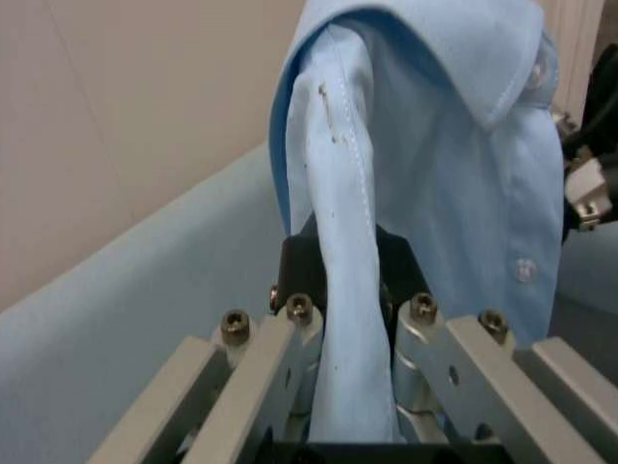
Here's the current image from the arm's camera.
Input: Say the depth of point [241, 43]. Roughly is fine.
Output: approx. 28 in
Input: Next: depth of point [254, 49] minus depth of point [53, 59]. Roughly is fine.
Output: approx. 9 in
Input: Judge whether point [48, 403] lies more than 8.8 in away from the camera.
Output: yep
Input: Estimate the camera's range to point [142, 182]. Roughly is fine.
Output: approx. 24 in
